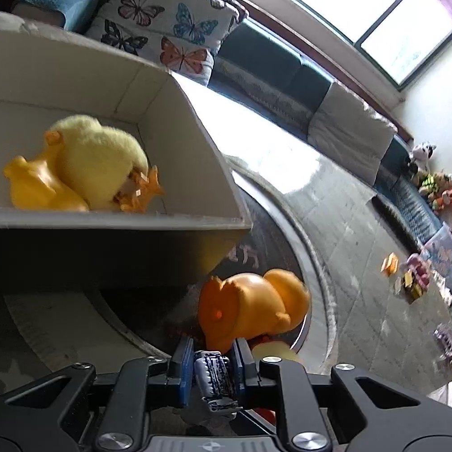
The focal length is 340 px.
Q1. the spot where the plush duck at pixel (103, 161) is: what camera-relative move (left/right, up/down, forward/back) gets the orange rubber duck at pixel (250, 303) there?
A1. Left: 88 millimetres, then up: 85 millimetres, then back: 10 millimetres.

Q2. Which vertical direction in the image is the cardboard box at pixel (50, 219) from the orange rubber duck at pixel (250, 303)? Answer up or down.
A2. Up.

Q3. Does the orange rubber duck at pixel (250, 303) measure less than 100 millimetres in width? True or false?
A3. True.

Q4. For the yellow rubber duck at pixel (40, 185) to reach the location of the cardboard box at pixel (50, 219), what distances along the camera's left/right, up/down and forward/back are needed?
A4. Right: 29 millimetres, then down: 25 millimetres, then back: 41 millimetres.

